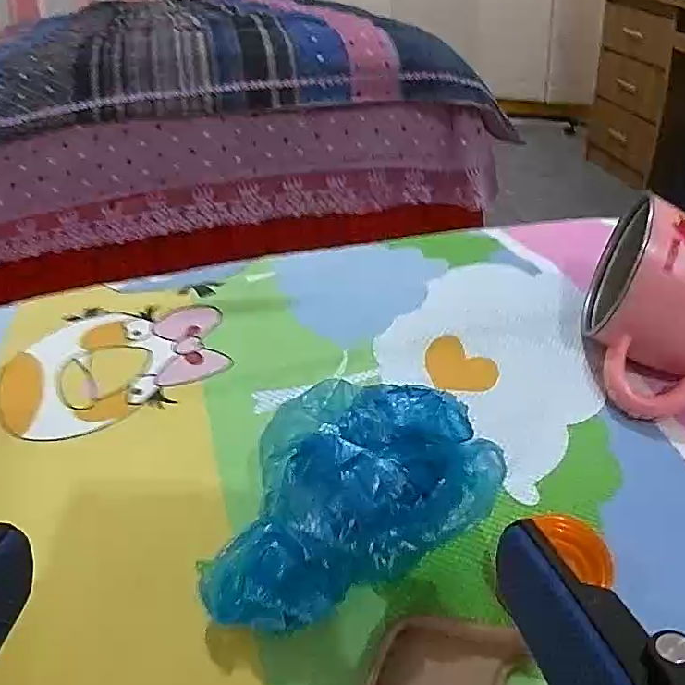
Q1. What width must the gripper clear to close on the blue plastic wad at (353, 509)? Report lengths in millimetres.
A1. 58

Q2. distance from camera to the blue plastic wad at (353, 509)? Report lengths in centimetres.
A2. 14.4

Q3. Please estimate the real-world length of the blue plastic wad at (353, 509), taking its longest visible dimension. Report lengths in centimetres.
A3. 9.4

